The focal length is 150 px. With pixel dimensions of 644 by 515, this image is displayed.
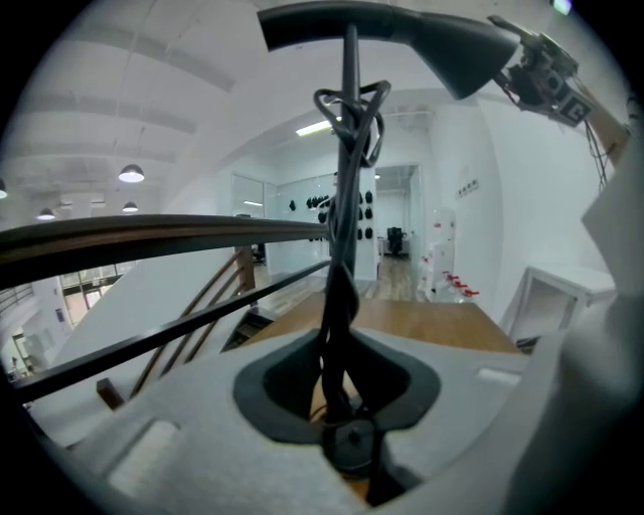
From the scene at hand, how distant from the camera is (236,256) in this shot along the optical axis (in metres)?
1.910

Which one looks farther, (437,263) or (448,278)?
(437,263)

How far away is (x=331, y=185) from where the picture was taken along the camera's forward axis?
3.286 metres

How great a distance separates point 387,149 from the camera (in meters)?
2.670

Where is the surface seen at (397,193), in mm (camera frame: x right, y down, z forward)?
(2166, -1915, 4277)

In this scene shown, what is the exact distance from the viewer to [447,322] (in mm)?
344

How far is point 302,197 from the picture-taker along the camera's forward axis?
3.615m

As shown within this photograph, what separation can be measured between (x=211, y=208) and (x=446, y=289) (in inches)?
152.28

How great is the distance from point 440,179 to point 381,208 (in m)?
2.388

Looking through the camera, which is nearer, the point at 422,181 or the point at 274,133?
the point at 274,133

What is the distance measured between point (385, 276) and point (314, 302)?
337.5cm

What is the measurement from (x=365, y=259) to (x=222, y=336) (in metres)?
2.898

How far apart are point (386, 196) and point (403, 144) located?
6.422 feet

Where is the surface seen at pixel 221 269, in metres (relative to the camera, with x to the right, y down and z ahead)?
(-1.314, 0.172, 1.655)

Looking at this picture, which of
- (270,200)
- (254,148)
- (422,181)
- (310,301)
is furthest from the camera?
(270,200)

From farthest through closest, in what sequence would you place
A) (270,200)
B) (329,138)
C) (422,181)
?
(270,200) > (329,138) > (422,181)

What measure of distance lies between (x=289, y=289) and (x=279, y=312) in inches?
35.49

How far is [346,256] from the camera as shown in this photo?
90mm

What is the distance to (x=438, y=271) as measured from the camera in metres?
1.886

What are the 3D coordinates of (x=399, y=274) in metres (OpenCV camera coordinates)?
(1.822, 0.479, 3.621)

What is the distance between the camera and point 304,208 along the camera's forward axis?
3628 millimetres

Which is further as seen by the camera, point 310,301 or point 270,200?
point 270,200

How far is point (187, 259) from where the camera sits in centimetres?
137.1
